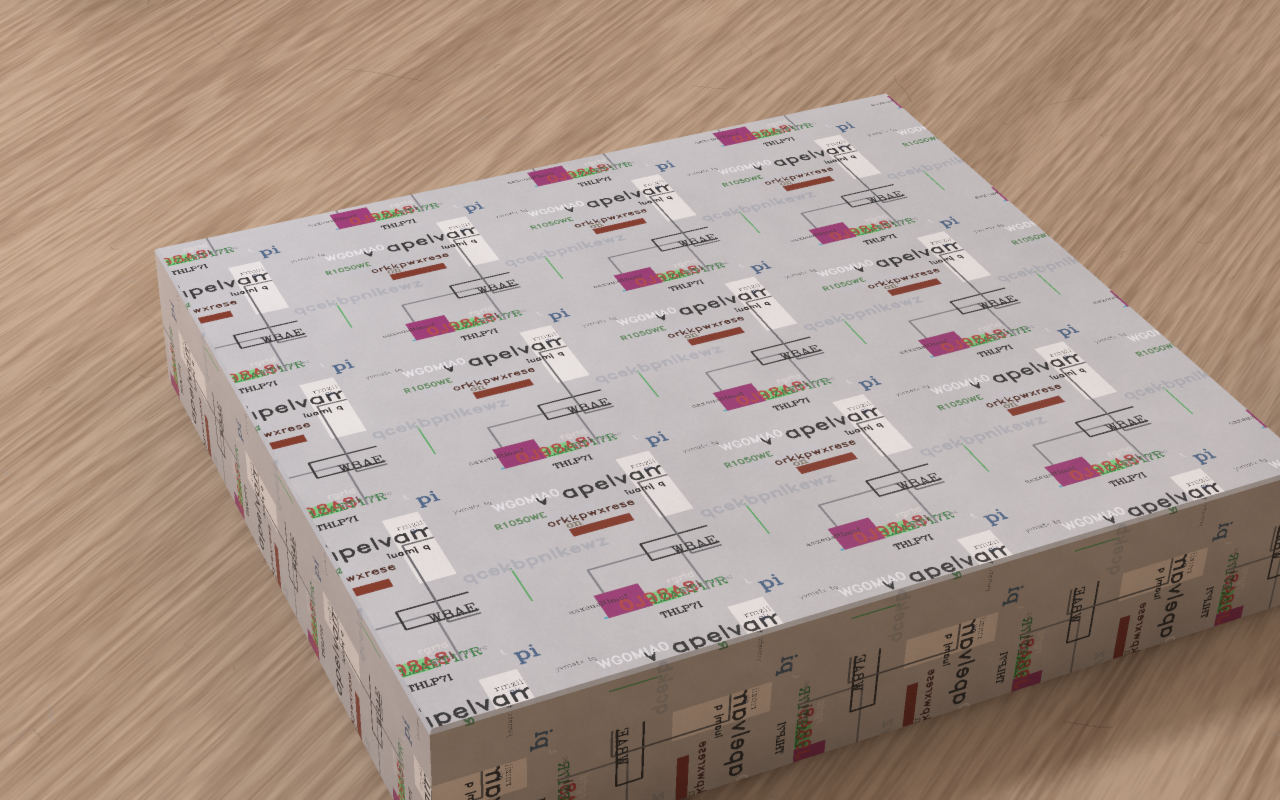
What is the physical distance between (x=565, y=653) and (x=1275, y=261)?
30.9 centimetres

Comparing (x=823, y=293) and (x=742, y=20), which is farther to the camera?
(x=742, y=20)

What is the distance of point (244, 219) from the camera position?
71.2cm

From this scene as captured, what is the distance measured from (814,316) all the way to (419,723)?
0.563 feet

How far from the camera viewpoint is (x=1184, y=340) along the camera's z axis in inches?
26.38

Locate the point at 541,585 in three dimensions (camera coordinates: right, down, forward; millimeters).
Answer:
(-21, 40, 511)

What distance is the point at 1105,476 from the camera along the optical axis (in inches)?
21.53

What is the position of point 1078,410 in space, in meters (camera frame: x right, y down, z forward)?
(0.105, 0.002, 0.568)

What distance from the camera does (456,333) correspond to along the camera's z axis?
0.59 meters

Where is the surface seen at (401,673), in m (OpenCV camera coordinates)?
(-0.049, 0.056, 0.487)

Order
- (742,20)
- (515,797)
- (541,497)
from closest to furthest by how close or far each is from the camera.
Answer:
(515,797) → (541,497) → (742,20)

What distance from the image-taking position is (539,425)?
1.832 feet

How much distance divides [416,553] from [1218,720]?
0.612 ft

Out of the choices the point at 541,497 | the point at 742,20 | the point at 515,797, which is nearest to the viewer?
the point at 515,797

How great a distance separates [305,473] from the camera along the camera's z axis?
0.54 metres

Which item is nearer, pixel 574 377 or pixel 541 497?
pixel 541 497

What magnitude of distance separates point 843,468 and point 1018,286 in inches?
3.69

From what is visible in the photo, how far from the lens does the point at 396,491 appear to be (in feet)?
1.76

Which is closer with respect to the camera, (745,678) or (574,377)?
(745,678)

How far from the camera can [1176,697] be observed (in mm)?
549

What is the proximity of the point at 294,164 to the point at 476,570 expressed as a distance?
0.854 feet

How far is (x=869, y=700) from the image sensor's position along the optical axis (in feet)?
1.73
